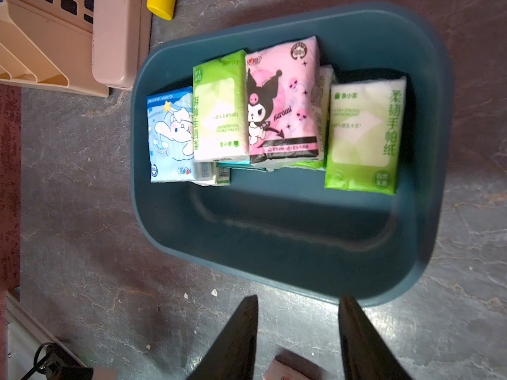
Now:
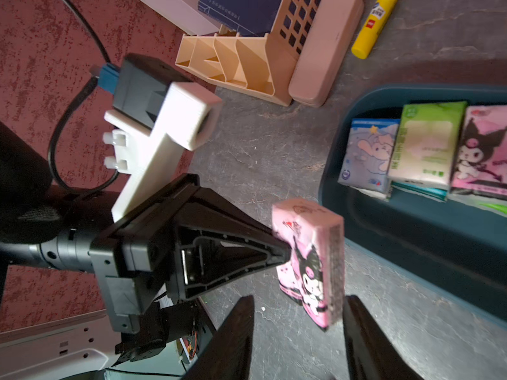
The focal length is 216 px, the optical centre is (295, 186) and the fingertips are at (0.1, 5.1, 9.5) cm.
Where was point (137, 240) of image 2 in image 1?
out of view
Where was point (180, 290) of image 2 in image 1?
out of view
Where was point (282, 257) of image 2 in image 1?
out of view
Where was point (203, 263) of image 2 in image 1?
out of view
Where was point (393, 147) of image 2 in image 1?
[192, 123]
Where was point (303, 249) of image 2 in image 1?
out of view
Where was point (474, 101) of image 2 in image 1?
[254, 48]
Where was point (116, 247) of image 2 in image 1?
out of view
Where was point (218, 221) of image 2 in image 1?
out of view
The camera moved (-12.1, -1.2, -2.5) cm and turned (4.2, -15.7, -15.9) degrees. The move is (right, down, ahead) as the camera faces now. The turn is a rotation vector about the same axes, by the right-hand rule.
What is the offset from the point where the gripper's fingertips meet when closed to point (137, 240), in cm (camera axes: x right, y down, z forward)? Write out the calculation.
Match in image 1: out of view, so can't triangulate
Depth by eye ≈ 11.2 cm
Right of the camera = (x - centre x) · depth / focal length = (137 - 295) · 11.2 / 216 = -8.2 cm
Down from the camera = (y - centre y) · depth / focal length = (240 - 186) · 11.2 / 216 = 2.8 cm
Offset = (right, down, depth) - fingertips = (-8.2, 2.8, 11.2) - (0.1, 5.1, 9.5) = (-8.3, -2.3, 1.7) cm
If I closed now, would that point be between the fingertips? no
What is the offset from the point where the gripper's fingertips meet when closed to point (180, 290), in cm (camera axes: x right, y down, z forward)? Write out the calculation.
Match in image 1: out of view, so can't triangulate
Depth by eye ≈ 14.8 cm
Right of the camera ≈ -7.9 cm
Down from the camera ≈ 6.7 cm
Offset = (right, down, depth) - fingertips = (-7.9, 6.7, 14.8) - (0.1, 5.1, 9.5) = (-8.0, 1.6, 5.3) cm
If I closed now, would that point be between the fingertips? no
